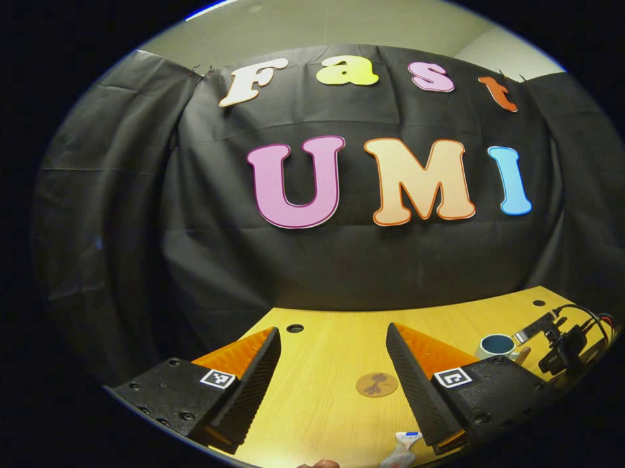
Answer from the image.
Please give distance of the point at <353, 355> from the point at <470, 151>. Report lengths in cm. 76.1
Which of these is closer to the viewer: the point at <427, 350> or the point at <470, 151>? point at <427, 350>
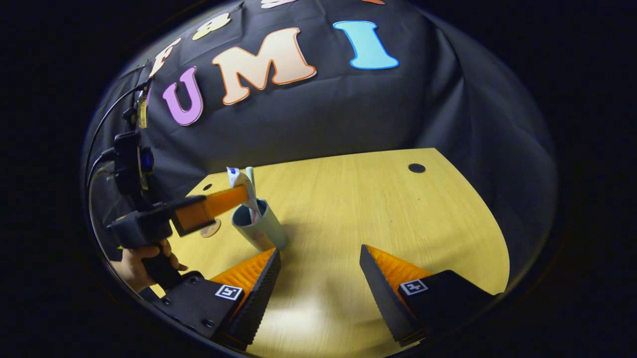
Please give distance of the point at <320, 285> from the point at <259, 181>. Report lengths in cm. 46.4
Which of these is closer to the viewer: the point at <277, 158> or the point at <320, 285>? point at <320, 285>
